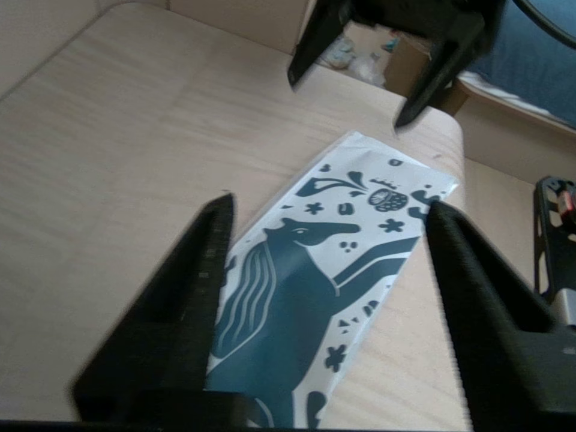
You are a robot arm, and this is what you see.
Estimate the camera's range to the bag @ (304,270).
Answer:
Around 249mm.
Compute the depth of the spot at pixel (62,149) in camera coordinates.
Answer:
It's 260mm away.
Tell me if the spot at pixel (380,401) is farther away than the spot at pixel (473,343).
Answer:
yes
